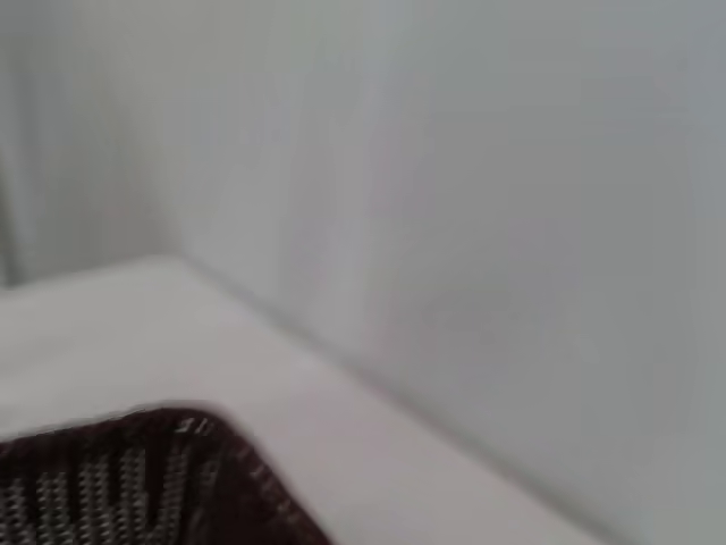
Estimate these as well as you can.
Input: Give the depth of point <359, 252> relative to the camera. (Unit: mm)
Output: About 684 mm.
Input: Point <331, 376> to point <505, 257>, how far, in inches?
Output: About 10.8 in.
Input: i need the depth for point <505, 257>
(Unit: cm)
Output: About 53.6 cm.
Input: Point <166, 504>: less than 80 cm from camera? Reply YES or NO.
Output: YES.
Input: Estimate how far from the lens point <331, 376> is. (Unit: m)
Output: About 0.732 m.
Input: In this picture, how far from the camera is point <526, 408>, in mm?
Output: About 556 mm.
